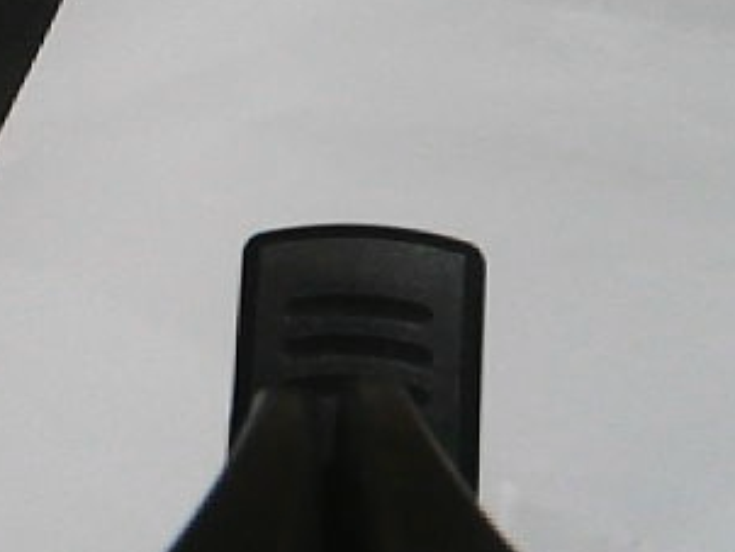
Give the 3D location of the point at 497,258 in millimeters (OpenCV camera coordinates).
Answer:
(28, -4, 259)

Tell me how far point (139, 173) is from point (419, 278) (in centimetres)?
12.2

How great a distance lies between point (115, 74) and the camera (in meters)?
0.287

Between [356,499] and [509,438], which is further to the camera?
[509,438]

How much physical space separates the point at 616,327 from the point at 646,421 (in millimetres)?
20

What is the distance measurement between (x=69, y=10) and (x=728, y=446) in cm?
17.9

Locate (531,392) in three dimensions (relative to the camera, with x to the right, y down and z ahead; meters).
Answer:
(0.033, 0.023, 0.245)

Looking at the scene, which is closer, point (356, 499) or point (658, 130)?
point (356, 499)

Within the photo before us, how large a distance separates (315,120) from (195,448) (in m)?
0.084

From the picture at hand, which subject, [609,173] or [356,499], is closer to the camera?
[356,499]

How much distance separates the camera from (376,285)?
0.173 meters

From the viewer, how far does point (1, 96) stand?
27.5cm

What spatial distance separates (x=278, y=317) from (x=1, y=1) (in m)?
0.153

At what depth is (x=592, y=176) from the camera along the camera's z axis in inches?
10.45

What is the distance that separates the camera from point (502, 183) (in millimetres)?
266

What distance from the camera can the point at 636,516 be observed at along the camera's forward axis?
233 mm

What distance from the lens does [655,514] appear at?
0.766 ft

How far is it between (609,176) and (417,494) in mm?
182

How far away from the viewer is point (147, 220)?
10.64 inches

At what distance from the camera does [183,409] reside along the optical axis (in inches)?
9.63

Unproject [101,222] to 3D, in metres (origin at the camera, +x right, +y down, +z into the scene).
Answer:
(-0.060, -0.012, 0.270)
